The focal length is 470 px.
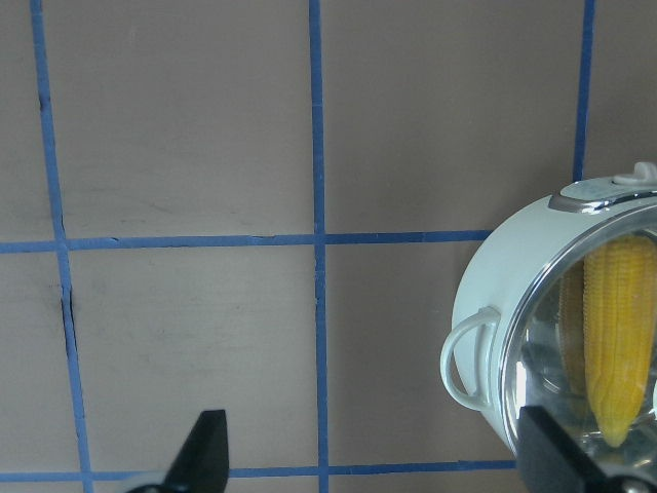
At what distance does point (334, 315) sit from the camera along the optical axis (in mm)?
455

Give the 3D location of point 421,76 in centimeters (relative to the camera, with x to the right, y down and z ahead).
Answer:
(7.8, -15.0, 42.0)

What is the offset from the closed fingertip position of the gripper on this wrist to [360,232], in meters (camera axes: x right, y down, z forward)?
(0.014, -0.071, 0.282)

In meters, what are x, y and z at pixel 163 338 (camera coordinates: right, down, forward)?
(-0.162, 0.089, 0.456)

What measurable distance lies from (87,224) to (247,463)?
28.1 cm

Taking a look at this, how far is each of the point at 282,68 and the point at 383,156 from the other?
11.8 cm

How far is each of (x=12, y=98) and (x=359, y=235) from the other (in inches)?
13.04

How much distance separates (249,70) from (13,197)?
0.245 metres

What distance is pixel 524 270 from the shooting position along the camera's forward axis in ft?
1.084

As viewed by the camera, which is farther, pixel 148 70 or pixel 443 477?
pixel 443 477

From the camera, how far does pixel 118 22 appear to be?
40.7 centimetres

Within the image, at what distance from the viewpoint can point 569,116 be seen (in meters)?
0.428

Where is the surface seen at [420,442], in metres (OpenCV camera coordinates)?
(0.088, 0.198, 0.479)

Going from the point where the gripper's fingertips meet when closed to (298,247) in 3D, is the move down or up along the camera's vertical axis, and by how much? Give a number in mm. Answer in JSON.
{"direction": "up", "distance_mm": 57}

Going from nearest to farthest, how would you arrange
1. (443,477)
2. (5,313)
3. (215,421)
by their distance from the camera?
(215,421), (5,313), (443,477)

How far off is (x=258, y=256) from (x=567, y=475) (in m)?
0.357

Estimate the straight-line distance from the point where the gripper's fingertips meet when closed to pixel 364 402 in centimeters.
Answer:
32.5

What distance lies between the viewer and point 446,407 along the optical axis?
47.3 cm

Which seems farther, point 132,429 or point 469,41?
point 132,429

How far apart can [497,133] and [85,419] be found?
1.578 feet

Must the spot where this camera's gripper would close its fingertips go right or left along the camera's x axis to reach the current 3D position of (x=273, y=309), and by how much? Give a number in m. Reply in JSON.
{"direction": "left", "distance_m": 0.068}

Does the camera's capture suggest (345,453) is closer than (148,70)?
No

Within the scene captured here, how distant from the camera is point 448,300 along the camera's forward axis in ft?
1.492

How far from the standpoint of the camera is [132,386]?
46.3 cm

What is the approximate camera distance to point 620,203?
32.8 centimetres

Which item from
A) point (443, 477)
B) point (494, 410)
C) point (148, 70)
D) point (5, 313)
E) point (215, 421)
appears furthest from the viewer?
point (443, 477)

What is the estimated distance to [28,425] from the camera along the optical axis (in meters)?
0.468
